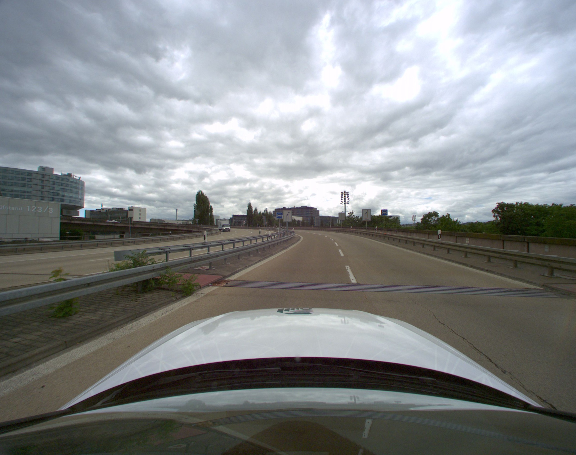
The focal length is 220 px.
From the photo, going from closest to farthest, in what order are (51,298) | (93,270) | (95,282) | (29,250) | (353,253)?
(51,298) < (95,282) < (93,270) < (353,253) < (29,250)

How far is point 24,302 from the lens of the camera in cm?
289

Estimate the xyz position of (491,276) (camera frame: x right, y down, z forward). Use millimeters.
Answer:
(6270, 1545, 6776)

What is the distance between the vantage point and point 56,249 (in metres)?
18.8

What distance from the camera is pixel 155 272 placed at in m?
4.97

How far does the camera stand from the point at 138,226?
260 ft

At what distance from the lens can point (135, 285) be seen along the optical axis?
16.0 ft

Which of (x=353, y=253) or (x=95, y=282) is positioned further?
(x=353, y=253)

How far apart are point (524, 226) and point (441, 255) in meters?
69.5

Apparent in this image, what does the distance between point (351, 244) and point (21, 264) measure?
64.1 ft

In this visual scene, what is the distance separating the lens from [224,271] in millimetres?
7575

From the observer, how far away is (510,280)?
621 cm

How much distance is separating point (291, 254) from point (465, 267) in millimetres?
8030

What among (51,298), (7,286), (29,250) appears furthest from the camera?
(29,250)

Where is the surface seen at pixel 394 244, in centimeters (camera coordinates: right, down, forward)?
(798, 137, 1672)

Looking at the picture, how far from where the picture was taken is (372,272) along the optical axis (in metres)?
7.54

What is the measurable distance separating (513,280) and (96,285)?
10.1 metres

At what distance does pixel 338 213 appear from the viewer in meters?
43.3

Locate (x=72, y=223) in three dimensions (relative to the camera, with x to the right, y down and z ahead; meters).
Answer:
(-75.19, -0.81, 73.88)

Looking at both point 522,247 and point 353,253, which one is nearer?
point 522,247

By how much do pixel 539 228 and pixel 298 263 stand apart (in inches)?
2964

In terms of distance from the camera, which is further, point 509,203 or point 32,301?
point 509,203

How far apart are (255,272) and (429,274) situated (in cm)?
587
